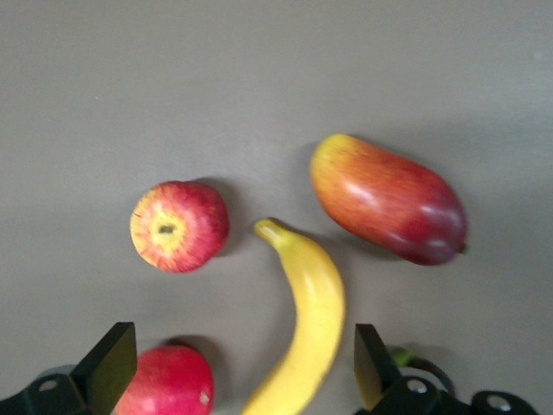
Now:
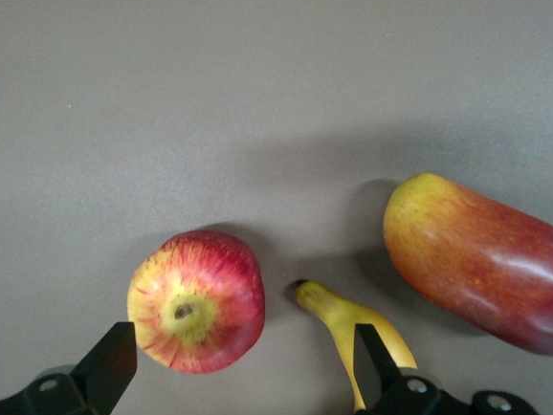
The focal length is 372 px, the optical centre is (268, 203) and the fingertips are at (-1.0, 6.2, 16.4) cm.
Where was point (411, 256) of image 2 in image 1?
[322, 192]
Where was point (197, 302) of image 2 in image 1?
[173, 223]
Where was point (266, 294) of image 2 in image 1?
[232, 226]
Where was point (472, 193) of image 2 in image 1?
[367, 146]
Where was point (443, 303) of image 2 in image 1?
[346, 226]
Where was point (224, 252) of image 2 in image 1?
[190, 190]
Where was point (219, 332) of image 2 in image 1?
[187, 242]
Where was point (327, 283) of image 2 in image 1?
[279, 220]
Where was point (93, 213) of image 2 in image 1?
[114, 173]
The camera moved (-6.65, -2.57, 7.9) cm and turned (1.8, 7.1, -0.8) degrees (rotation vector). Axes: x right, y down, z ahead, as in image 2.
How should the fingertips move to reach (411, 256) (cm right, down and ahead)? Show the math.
In image 1: (322, 192)
Lens distortion: small
Without the rotation = (322, 192) rotated by (-1.8, -7.1, 0.8) degrees = (276, 204)
Disparity in x = 276 - 411 = -135 px
Pixels from centre = 276 - 268 = 8 px
Depth = (focal length × move right - pixels from centre × move ahead) / disparity = (372 × (-6.65) - 8 × 7.9) / (-135) = (-2473.8 - 63.2) / (-135) = -2537 / (-135) = 18.8 cm
Right of the camera = (x - centre x) × depth / focal length = (411 - 268) × 18.8 / 372 = 7.2 cm
Down from the camera = (y - centre y) × depth / focal length = (256 - 203) × 18.8 / 372 = 2.7 cm
Offset = (right, down, depth) - fingertips = (7.2, 2.7, 18.8) - (-1.0, 6.2, 16.4) = (8.2, -3.5, 2.4) cm
Would the fingertips close on that exact spot? no
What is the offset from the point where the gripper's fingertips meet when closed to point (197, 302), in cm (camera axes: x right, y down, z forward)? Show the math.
In image 1: (173, 223)
Lens distortion: small
Without the rotation = (173, 223) rotated by (-1.8, -7.1, 0.8) degrees = (121, 234)
Disparity in x = 121 - 197 = -76 px
Pixels from centre = 121 - 268 = -147 px
Depth = (focal length × move right - pixels from centre × move ahead) / disparity = (372 × (-6.65) - (-147) × 7.9) / (-76) = (-2473.8 - (-1161.3)) / (-76) = -1312.5 / (-76) = 17.3 cm
Right of the camera = (x - centre x) × depth / focal length = (197 - 268) × 17.3 / 372 = -3.3 cm
Down from the camera = (y - centre y) × depth / focal length = (302 - 203) × 17.3 / 372 = 4.6 cm
Offset = (right, down, depth) - fingertips = (-3.3, 4.6, 17.3) - (-1.0, 6.2, 16.4) = (-2.3, -1.6, 0.9) cm
Would the fingertips close on that exact spot? maybe
